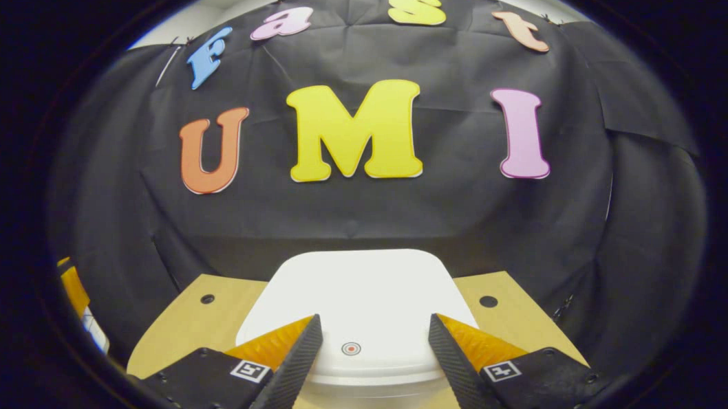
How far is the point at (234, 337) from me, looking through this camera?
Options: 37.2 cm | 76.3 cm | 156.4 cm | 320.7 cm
37.2 cm

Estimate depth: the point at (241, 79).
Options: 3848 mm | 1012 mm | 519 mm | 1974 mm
519 mm

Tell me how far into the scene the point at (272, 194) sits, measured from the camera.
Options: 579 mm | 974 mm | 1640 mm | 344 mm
579 mm

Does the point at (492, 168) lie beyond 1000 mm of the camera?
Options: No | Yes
No

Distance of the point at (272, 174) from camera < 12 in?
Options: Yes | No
No

